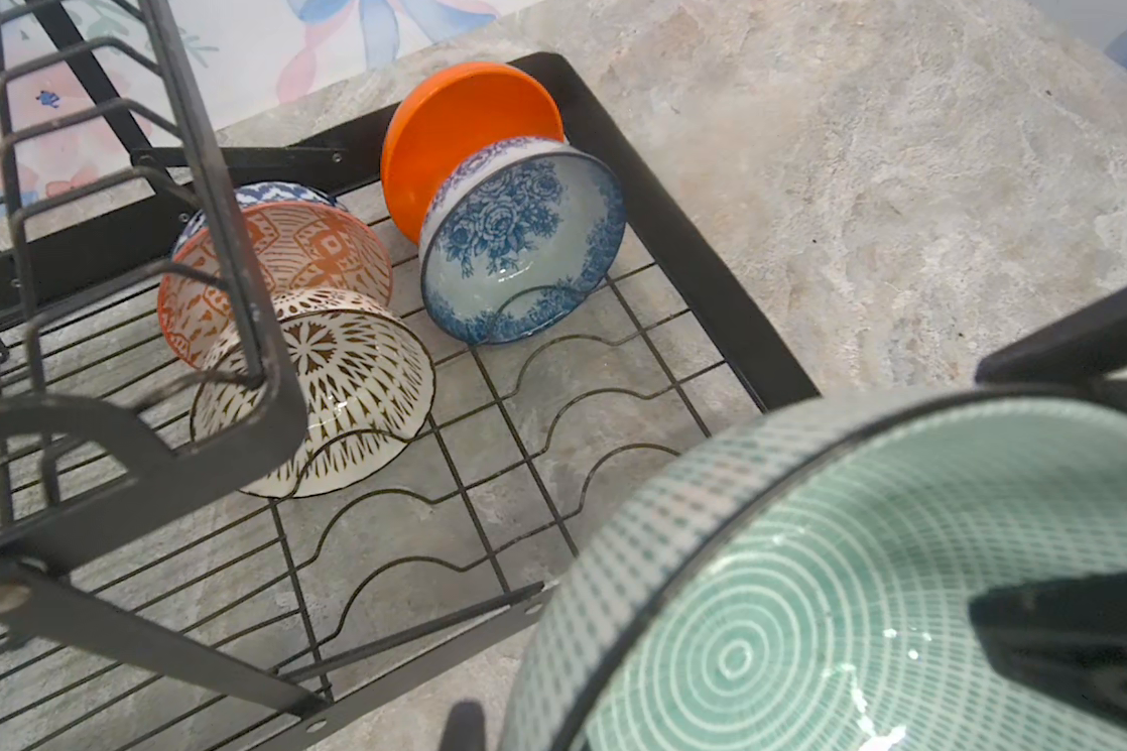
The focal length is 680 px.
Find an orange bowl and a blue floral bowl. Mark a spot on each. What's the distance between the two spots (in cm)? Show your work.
Orange bowl: pixel (479, 104), depth ≈ 38.3 cm
Blue floral bowl: pixel (526, 214), depth ≈ 39.9 cm
Offset across the image ≈ 6.1 cm
Depth offset = 39.9 − 38.3 = 1.6 cm
Distance = √(offset across the image² + depth offset²) = √(6.1² + 1.6²) = 6.3 cm
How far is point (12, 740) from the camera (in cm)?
31.9
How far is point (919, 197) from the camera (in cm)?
45.2
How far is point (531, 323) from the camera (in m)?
0.403
